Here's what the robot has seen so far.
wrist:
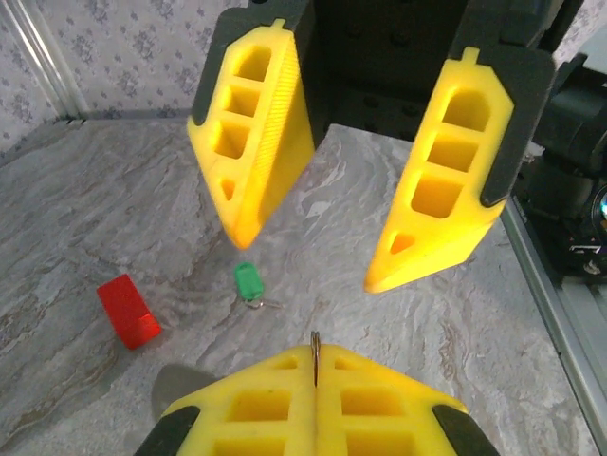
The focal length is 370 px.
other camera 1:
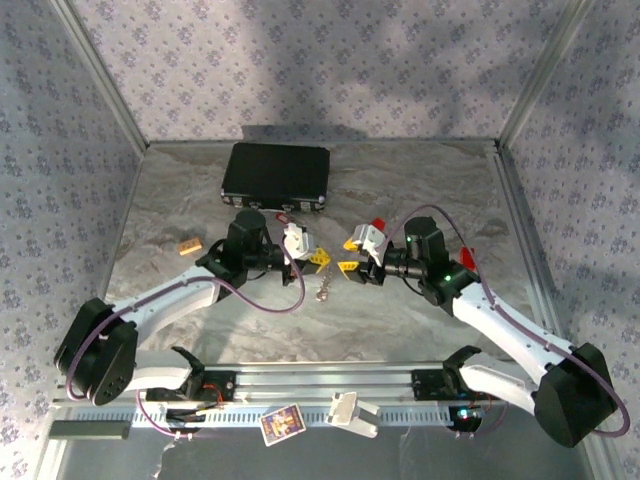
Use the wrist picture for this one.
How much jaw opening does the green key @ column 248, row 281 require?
To fit around the green key @ column 248, row 281, the fingers should spread 2.3 cm.
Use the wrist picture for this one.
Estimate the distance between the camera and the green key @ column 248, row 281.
The camera is separated from the green key @ column 248, row 281 by 36.1 cm.
